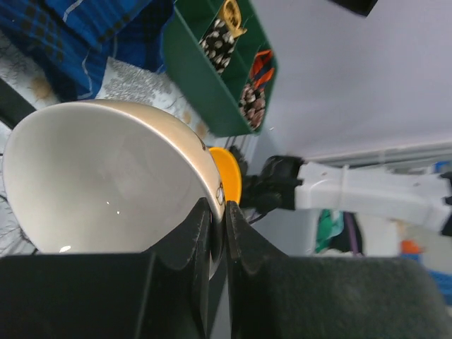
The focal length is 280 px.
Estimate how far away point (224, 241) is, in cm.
12.6
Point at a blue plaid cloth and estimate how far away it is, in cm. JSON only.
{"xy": [69, 37], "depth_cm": 24.1}
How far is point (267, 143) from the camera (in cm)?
71.3
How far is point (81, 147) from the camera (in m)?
0.151
